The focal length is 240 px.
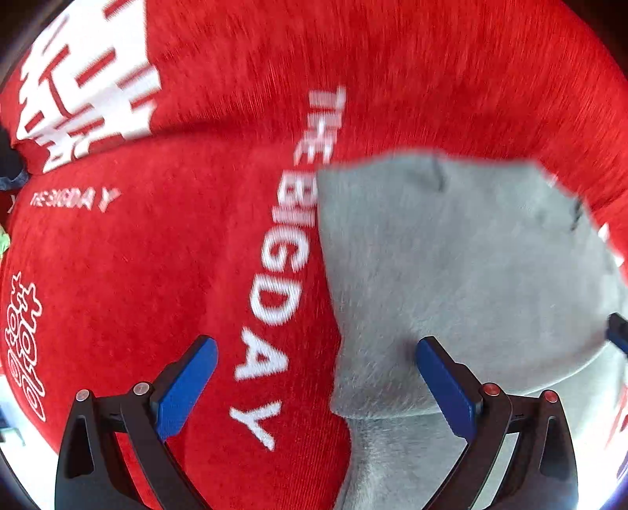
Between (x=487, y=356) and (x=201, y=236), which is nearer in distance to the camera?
(x=487, y=356)

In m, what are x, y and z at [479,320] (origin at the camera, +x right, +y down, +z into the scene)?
(0.106, 0.034, 0.127)

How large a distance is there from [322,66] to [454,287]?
190 mm

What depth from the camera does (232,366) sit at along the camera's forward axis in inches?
5.98

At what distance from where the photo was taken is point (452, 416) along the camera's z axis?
2.64 inches

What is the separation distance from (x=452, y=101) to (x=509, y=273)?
0.478 ft

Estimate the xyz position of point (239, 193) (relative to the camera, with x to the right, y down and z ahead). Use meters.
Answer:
(-0.067, -0.066, 0.200)

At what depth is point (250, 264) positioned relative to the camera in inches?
6.94

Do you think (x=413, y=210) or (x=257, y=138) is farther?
(x=257, y=138)

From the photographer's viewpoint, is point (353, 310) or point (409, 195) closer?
point (353, 310)

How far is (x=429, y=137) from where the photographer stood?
0.18 metres

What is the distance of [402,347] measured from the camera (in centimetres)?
12.4

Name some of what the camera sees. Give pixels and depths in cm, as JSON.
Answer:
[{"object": "red cloth", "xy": [177, 255], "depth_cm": 17.5}, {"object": "small grey garment", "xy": [451, 275], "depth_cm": 14.0}]

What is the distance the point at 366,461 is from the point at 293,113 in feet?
0.92

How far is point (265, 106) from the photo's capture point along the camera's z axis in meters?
0.18

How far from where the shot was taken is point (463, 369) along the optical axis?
0.251 ft

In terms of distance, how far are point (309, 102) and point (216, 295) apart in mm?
185

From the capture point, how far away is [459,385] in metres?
0.07
